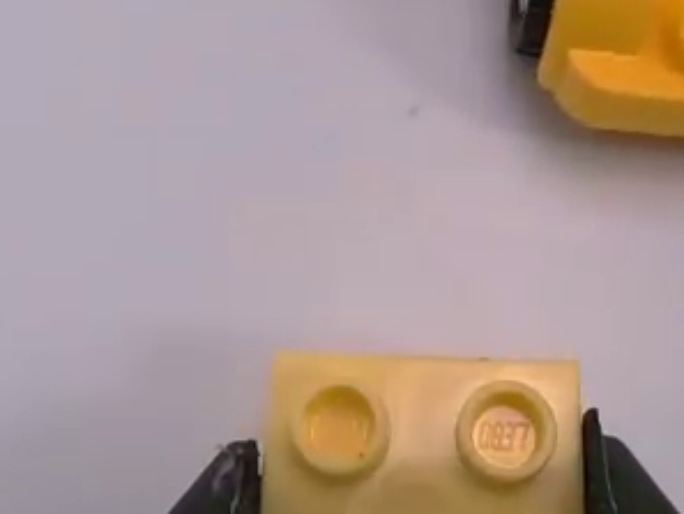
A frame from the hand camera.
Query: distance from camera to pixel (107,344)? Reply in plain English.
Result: The camera is 4.7 inches from pixel (107,344).
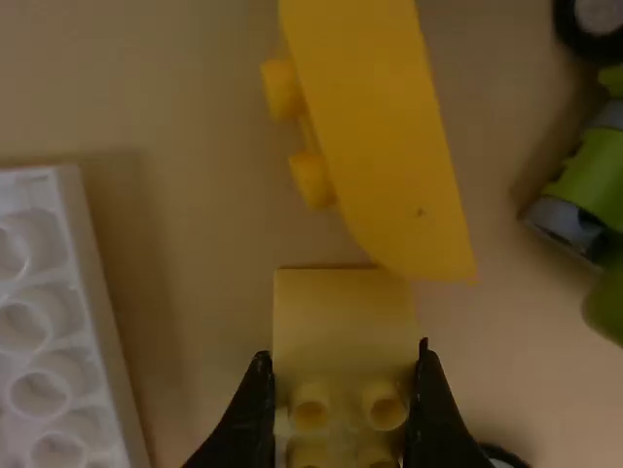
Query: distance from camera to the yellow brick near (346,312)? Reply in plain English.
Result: The camera is 3.3 inches from the yellow brick near (346,312).
